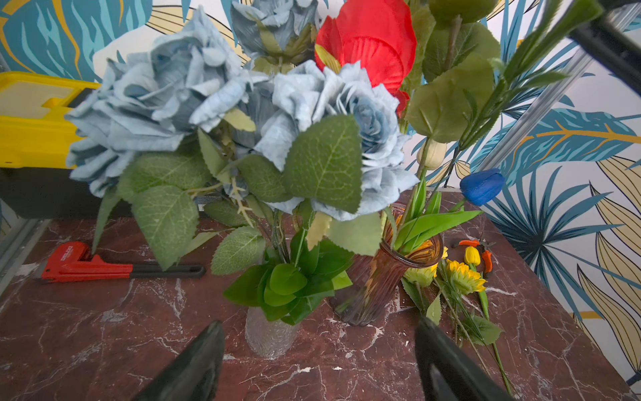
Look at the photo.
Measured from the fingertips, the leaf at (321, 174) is 6.0 cm away.
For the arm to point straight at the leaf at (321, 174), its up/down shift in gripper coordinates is 5.6 cm up.
